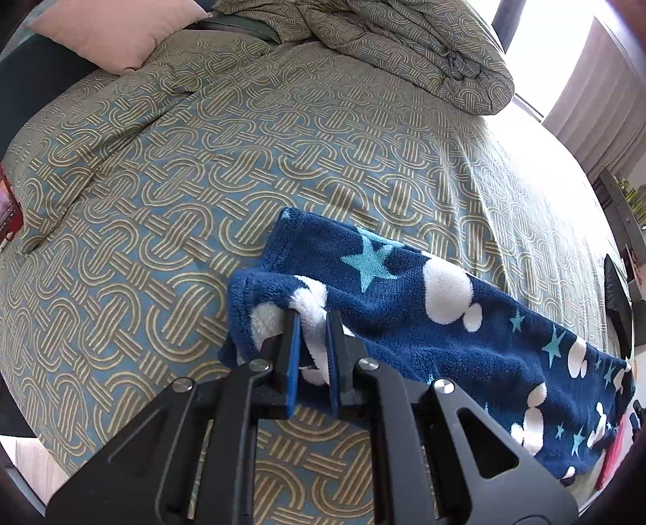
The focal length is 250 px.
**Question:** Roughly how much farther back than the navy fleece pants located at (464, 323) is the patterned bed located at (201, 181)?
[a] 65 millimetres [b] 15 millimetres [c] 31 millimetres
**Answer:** [a] 65 millimetres

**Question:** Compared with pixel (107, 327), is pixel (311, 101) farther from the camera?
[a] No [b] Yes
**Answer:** [b] Yes

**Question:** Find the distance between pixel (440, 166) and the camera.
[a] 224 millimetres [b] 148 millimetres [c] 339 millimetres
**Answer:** [c] 339 millimetres

